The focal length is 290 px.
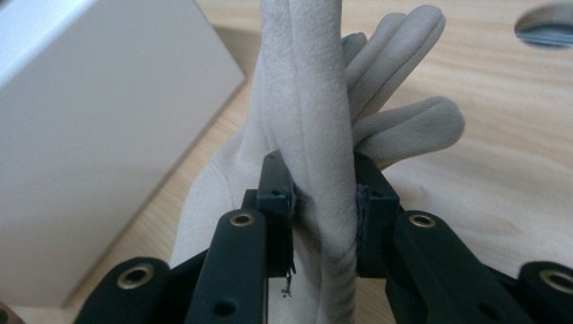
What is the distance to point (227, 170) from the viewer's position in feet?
0.58

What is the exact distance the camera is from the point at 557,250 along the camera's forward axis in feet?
0.50

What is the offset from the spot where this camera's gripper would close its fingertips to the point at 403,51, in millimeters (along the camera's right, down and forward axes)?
(37, -52, 2)

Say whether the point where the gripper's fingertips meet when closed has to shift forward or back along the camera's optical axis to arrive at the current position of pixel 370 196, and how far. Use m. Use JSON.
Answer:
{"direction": "back", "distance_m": 0.036}

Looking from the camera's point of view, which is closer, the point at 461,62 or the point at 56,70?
the point at 56,70

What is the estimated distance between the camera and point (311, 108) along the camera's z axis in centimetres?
8.1

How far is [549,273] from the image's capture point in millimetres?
58

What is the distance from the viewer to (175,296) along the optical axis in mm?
62

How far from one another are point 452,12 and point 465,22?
1.8 cm

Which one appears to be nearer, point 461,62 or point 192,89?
point 461,62

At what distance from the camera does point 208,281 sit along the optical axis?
0.176ft

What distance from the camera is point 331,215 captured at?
0.275 feet

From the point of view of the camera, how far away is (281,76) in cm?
8.5

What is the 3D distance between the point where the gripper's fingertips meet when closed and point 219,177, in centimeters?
8.0

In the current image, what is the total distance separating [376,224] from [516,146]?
0.17m

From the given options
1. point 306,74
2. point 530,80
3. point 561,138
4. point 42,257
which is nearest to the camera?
point 306,74

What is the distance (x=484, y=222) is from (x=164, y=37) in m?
0.26

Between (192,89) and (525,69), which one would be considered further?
(192,89)

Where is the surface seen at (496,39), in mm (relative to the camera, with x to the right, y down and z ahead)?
(166, -97, 229)

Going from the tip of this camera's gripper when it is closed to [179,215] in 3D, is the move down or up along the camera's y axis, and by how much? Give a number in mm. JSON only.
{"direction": "down", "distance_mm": 38}

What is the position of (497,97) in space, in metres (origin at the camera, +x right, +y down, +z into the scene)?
(0.150, -0.046, 0.205)

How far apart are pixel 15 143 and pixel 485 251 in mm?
297

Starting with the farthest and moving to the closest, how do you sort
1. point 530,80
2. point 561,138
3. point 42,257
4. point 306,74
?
point 42,257 > point 530,80 > point 561,138 > point 306,74

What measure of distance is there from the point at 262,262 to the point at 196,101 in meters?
0.25

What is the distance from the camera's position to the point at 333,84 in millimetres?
80

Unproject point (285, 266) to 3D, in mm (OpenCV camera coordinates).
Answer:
(0, 30, 84)

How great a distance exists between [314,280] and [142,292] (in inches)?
2.34
